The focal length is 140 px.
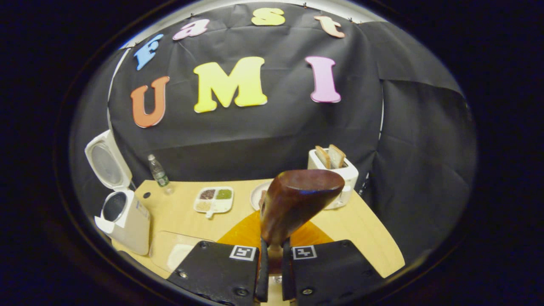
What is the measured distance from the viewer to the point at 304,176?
0.066 m

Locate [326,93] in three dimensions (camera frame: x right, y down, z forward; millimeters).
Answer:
(273, -367, 613)

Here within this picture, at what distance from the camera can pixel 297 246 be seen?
0.069 m

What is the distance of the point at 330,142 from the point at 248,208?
0.569m

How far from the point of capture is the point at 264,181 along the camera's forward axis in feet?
2.031

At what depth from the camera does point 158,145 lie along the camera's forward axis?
55.0cm

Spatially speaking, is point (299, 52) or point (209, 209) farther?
point (299, 52)

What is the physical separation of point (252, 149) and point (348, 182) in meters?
0.467

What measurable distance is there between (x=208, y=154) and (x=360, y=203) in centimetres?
73.1

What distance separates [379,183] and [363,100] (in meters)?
0.663

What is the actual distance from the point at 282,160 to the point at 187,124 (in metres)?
0.535

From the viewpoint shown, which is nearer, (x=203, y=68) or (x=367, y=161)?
(x=203, y=68)

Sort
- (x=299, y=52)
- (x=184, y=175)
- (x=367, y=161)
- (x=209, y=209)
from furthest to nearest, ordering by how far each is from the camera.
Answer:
(x=367, y=161)
(x=184, y=175)
(x=299, y=52)
(x=209, y=209)

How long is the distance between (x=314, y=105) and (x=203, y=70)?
0.600 meters

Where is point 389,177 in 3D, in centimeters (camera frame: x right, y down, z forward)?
(77.2, 17.2, 65.7)

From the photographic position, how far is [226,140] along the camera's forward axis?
0.629 meters

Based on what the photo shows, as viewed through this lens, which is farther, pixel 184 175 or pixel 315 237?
pixel 184 175

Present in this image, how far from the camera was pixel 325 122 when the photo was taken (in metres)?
0.673

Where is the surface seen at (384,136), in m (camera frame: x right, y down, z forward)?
(0.737, -0.140, 0.684)

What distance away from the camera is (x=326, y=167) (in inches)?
16.35

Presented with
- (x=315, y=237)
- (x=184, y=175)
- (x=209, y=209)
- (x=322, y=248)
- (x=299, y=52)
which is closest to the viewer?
(x=322, y=248)

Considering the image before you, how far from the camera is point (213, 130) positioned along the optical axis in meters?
0.601

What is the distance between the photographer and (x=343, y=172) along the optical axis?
375mm
